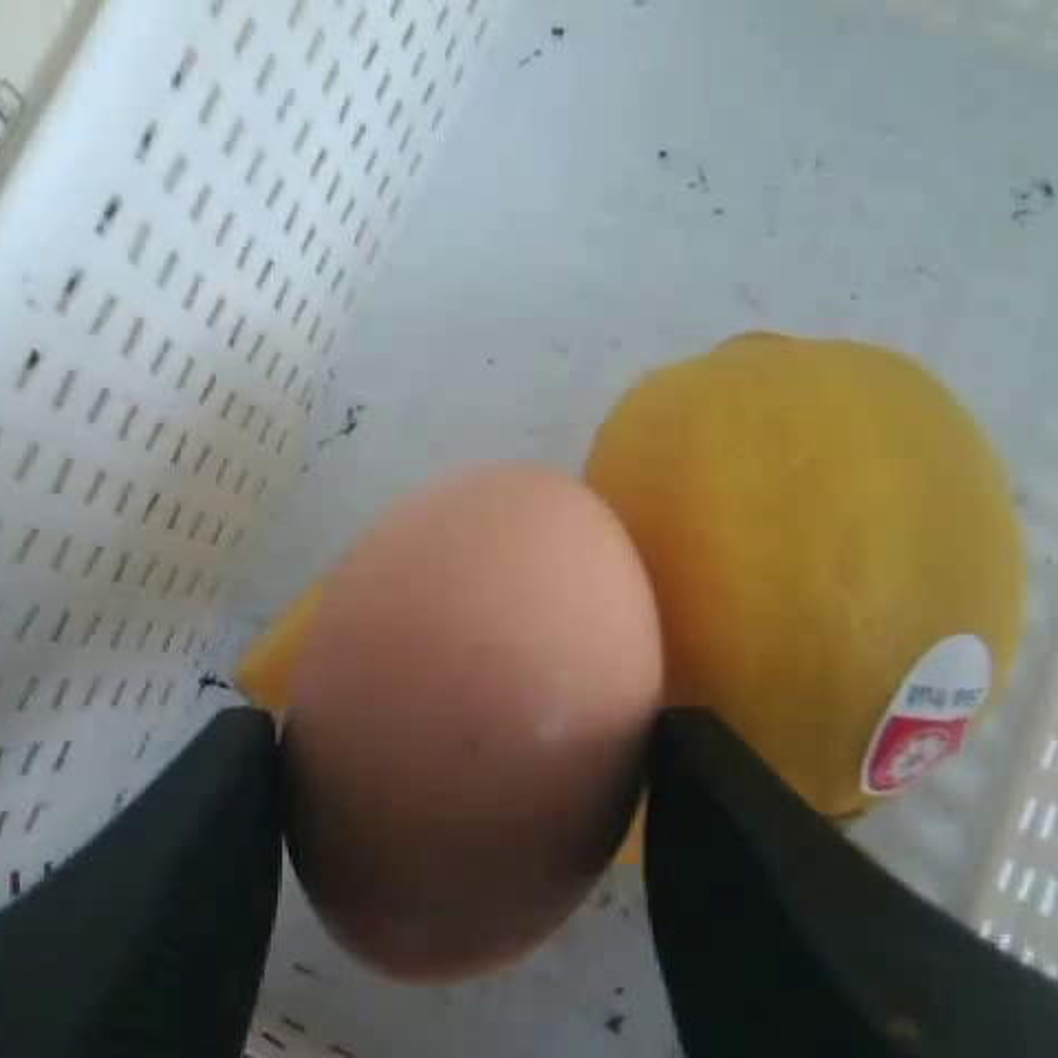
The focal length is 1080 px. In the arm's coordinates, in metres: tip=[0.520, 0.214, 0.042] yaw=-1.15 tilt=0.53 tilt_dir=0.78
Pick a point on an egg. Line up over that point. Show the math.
Egg: at (474, 642)
Spot straight below the gripper: (453, 774)
Offset right in the picture ≈ 0.006 m
Offset up in the picture ≈ 0.015 m
Picture right, in the arm's axes = (cos(yaw), sin(yaw)) = (cos(-1.15), sin(-1.15)) = (0.408, -0.913)
Picture up, in the arm's axes = (-sin(yaw), cos(yaw)) = (0.913, 0.408)
Move = offset right × picture right + offset up × picture up = 0.006 × (0.408, -0.913) + 0.015 × (0.913, 0.408) = (0.016, 0.001) m
Goal = tip + move = (0.520, 0.214) + (0.016, 0.001) = (0.536, 0.215) m
Length of the move = √(0.016² + 0.001²) = 0.016 m
Already lined up (within 0.02 m)? 0.016 < 0.02, so yes
